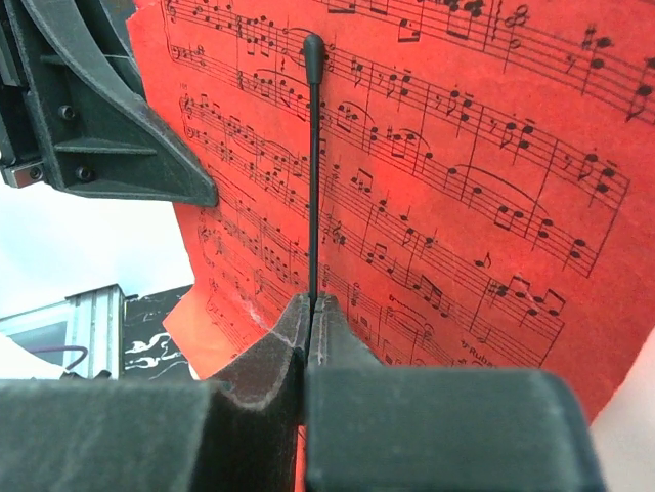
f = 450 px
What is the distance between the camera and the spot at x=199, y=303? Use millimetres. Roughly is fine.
270
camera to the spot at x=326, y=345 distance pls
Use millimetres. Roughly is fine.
95
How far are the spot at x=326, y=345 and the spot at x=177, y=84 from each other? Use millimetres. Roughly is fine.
145
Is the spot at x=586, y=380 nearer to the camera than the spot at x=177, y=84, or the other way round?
spot at x=586, y=380
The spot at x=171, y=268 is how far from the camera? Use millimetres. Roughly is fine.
884
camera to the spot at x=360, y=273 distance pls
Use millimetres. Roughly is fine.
165
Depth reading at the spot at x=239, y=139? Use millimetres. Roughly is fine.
181
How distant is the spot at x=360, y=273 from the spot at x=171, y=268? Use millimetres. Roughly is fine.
788
